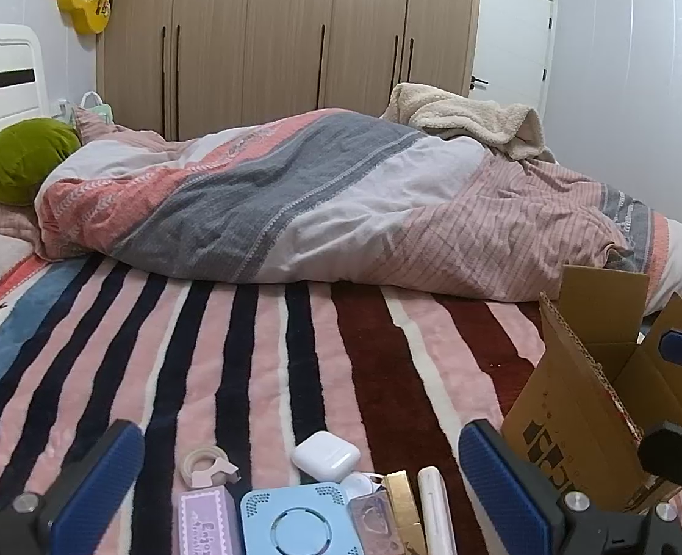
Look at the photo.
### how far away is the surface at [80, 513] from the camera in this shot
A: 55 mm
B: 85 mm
A

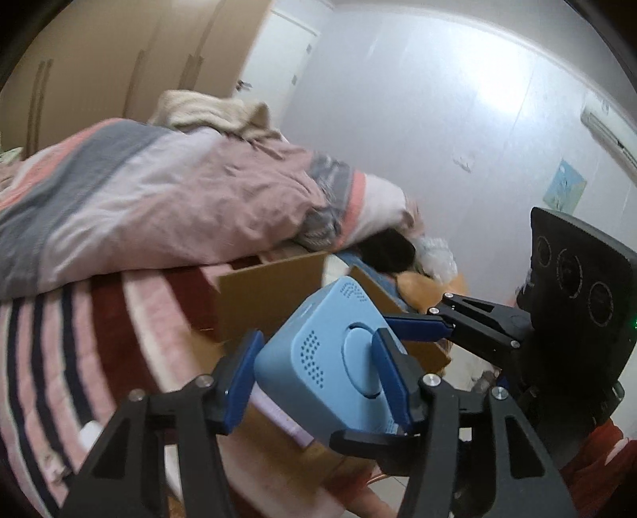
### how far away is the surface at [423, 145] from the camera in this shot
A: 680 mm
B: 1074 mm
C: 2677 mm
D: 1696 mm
D

